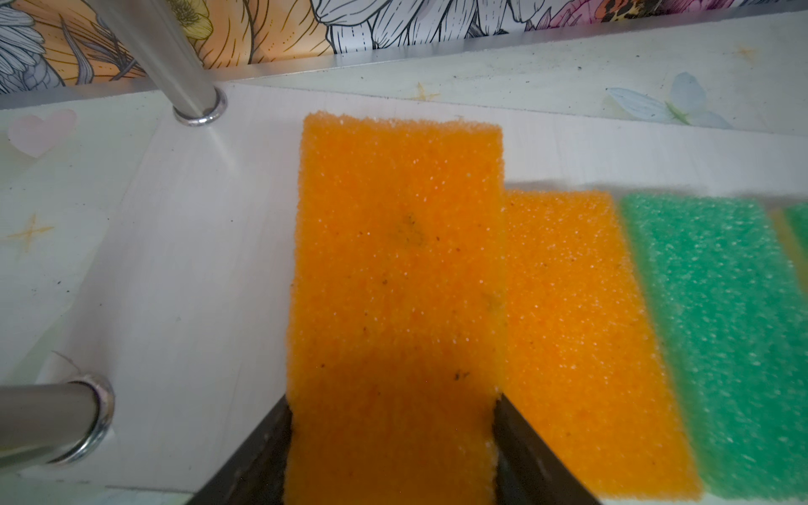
Should the photographer's focus distance for the orange sponge located at 430,205 be set nearer or farther compared with that for the dark green sponge located at 728,306?
Options: farther | nearer
Answer: nearer
On a centred gripper, which side is a bumper pad against the dark green sponge located at 728,306 least needed, right or left?
Options: right | left
Answer: left
If the orange sponge located at 430,205 is towed to the left on screen, is it being pulled toward the dark green sponge located at 728,306?
Options: no | yes
Answer: no
